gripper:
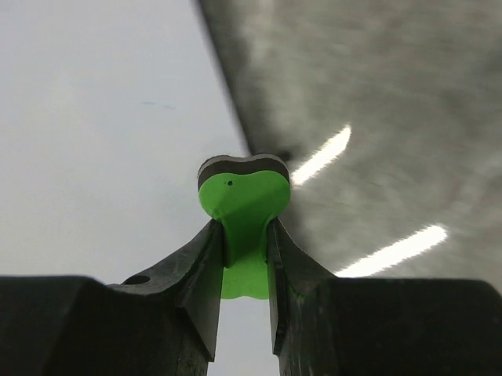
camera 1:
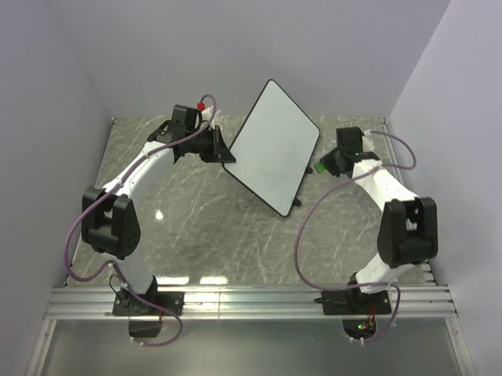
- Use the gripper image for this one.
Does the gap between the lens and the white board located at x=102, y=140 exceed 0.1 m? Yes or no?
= yes
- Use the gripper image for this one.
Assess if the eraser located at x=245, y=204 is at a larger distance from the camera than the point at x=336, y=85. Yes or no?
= no
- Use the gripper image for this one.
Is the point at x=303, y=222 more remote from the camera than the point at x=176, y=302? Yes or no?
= yes
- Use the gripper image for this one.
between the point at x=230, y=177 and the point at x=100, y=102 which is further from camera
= point at x=100, y=102
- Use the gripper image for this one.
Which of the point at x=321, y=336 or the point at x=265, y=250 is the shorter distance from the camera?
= point at x=321, y=336
